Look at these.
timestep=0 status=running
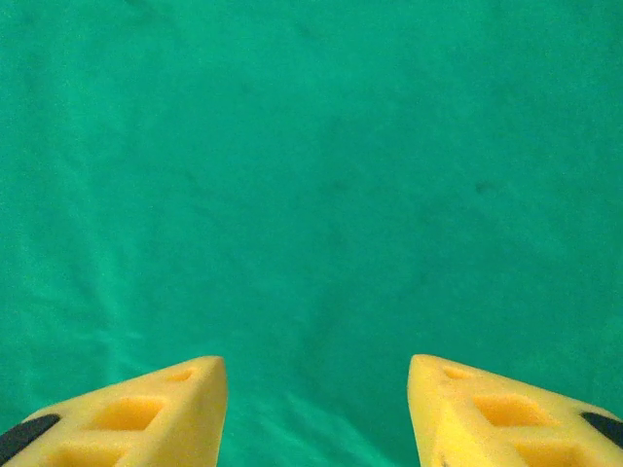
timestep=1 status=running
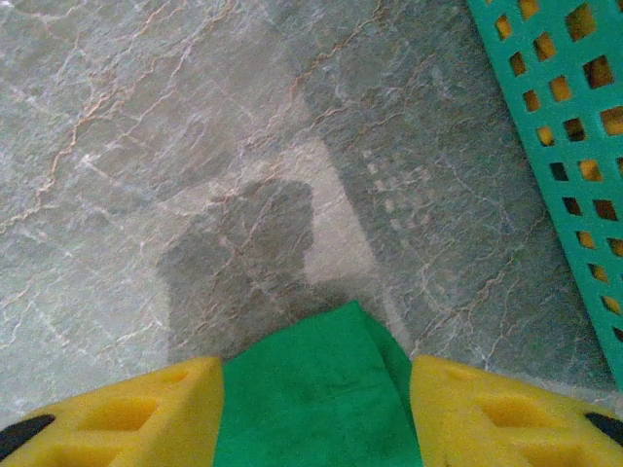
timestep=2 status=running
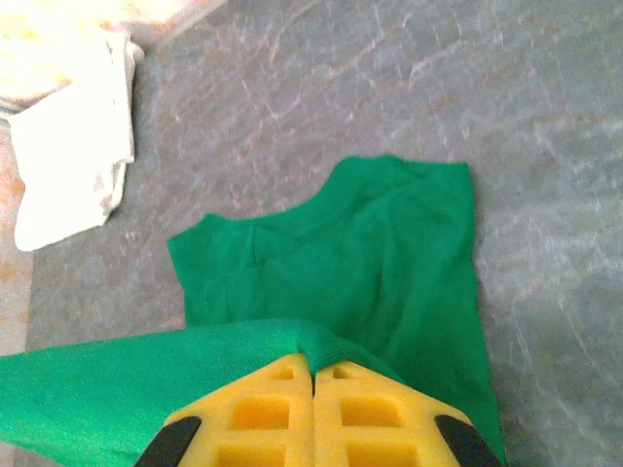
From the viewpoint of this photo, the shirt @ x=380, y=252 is 23cm away.
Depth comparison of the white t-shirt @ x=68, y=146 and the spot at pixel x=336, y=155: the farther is the white t-shirt @ x=68, y=146.
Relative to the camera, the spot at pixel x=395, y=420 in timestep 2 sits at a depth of 7cm.
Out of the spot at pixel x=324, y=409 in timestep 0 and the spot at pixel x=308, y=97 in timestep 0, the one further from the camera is the spot at pixel x=308, y=97 in timestep 0.
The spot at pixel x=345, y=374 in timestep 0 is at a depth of 20cm.
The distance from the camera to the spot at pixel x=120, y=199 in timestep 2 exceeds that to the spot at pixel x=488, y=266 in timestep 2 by 24cm.
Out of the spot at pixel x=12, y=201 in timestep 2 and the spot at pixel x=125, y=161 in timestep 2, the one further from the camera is the spot at pixel x=12, y=201 in timestep 2.
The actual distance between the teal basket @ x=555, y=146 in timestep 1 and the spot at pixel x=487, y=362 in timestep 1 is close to 7cm.
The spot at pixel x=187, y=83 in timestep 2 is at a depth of 39cm.
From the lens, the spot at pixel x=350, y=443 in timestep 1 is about 12cm away.
